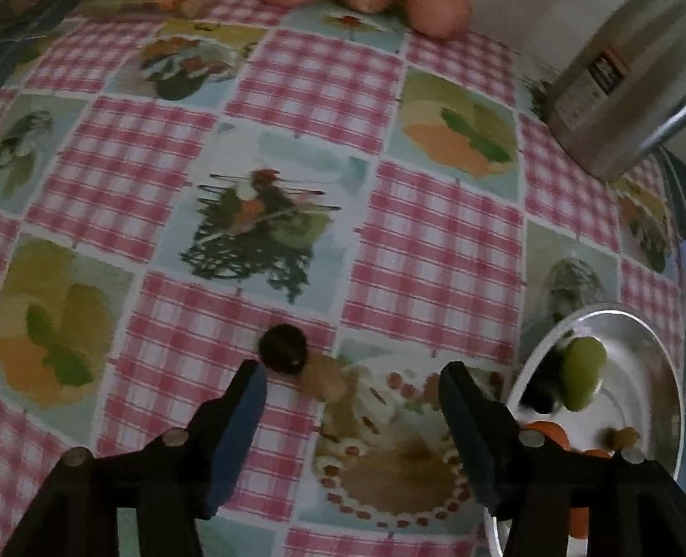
> I need to know which of the spot at pixel 371,175 and the spot at pixel 219,476 is farther from the camera.
The spot at pixel 371,175
> The spot at pixel 386,139 and the spot at pixel 219,476: distance, in m?
0.245 meters
> Quick one: the spot at pixel 244,2 or the spot at pixel 65,100, which is farther out from the camera?
The spot at pixel 244,2
